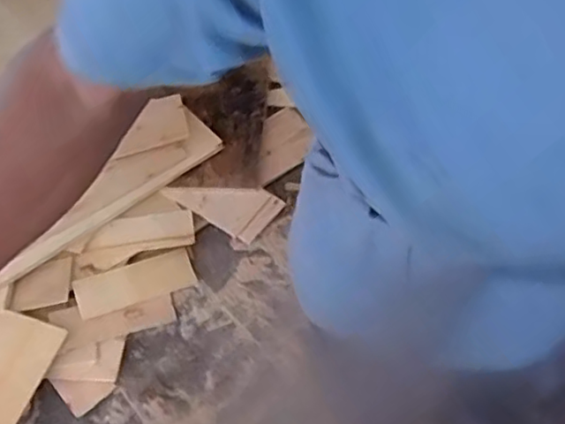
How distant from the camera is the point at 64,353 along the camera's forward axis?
4.621 ft

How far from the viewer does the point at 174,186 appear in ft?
5.177

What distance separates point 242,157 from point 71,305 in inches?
22.46

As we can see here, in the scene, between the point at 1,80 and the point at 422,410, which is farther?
the point at 422,410

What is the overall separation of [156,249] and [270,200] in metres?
0.317

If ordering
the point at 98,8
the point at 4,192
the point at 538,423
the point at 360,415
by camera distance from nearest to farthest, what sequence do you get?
the point at 98,8 → the point at 4,192 → the point at 538,423 → the point at 360,415

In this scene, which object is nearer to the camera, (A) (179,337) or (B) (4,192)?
(B) (4,192)

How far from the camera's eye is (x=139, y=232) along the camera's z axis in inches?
61.00

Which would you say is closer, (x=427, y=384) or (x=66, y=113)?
(x=66, y=113)

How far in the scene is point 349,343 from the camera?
1.400 m

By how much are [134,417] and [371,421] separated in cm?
52.0

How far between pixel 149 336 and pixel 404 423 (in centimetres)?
61.1

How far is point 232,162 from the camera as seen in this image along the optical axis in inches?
64.81

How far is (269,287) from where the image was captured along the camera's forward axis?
1.504 metres

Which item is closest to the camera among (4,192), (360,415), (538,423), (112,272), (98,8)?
(98,8)

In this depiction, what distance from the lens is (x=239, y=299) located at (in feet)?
4.959

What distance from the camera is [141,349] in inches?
57.09

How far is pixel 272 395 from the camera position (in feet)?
4.492

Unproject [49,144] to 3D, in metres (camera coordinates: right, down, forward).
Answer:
(-0.147, -0.043, 0.393)

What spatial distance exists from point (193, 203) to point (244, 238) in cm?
15.7

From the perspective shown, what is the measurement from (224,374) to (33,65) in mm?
1135

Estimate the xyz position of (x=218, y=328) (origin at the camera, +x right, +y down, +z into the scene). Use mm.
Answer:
(-153, 278, 1487)

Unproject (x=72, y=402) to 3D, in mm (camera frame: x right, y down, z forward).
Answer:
(-472, 429, 1397)
